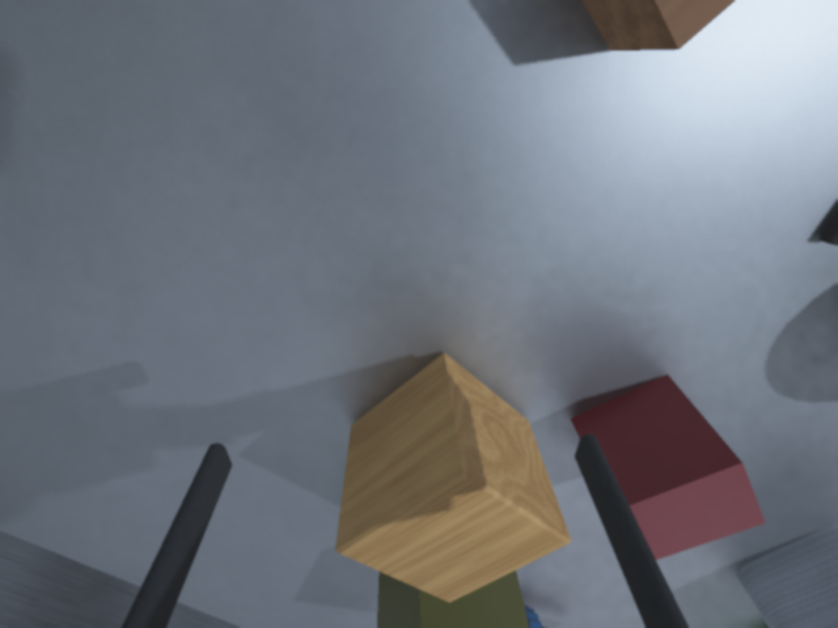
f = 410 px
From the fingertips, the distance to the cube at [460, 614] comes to 122 mm.
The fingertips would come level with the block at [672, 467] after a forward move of 15 mm.
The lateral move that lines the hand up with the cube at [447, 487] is 11 mm to the right.
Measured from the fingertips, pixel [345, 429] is 71 mm away.
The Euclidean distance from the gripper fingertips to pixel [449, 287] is 55 mm.
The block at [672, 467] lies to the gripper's right.
